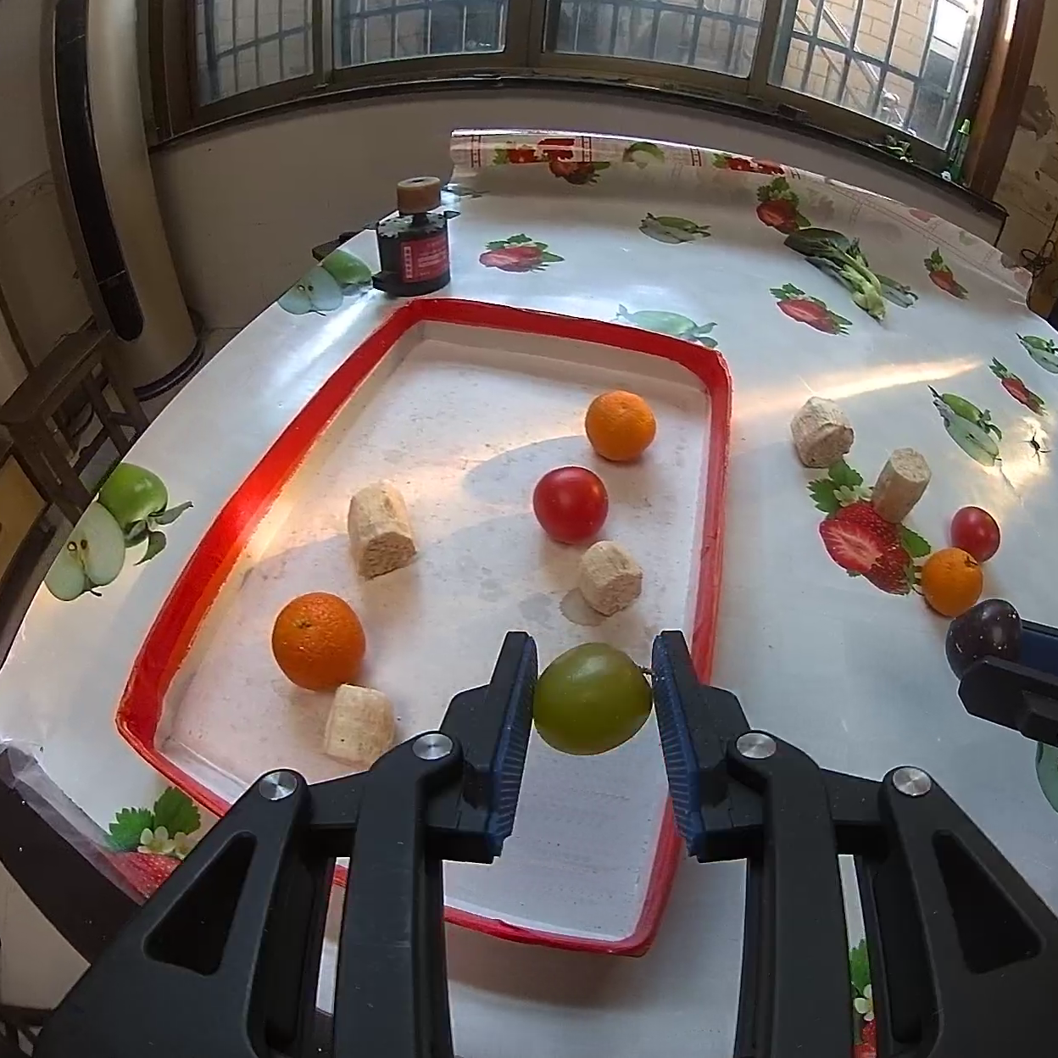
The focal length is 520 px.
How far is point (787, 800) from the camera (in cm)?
6.5
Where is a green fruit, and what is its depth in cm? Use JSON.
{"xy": [592, 699], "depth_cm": 11.0}
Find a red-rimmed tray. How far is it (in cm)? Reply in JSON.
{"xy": [488, 382], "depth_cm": 29.9}
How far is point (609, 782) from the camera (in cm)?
16.7
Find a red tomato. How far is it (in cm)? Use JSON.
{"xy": [568, 497], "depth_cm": 21.4}
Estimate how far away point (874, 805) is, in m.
0.066
